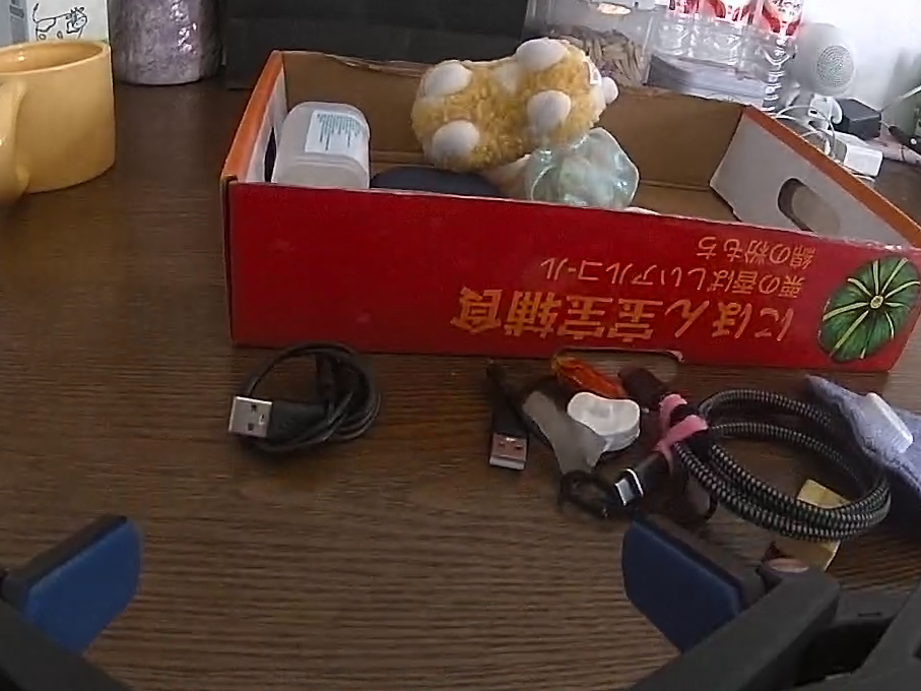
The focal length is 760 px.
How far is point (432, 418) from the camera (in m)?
0.273
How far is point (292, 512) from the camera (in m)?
0.229
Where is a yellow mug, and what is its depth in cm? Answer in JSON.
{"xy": [40, 104], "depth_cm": 38.6}
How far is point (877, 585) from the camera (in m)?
0.211
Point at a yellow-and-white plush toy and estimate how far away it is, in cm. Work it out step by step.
Location: (479, 113)
Edges: (503, 59), (527, 155)
Size in the image = √((527 − 503)² + (155 − 59)²) = 99 px
Actual size ≈ 5.1 cm
Depth = focal length × actual size / size in the image = 760 × 5.1 / 99 = 39.2 cm
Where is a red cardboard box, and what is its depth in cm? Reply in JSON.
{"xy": [762, 255], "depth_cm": 28.1}
